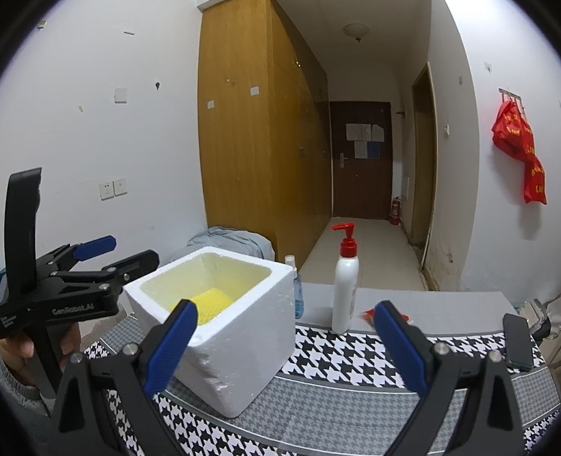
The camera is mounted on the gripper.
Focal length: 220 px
Tell me: point [160, 210] or point [145, 292], which is nearer the camera?
Point [145, 292]
Tell me: point [346, 113] or point [124, 210], which is nearer the camera?
Point [124, 210]
Tell me: point [196, 123] or point [317, 202], which is nearer the camera?
Point [196, 123]
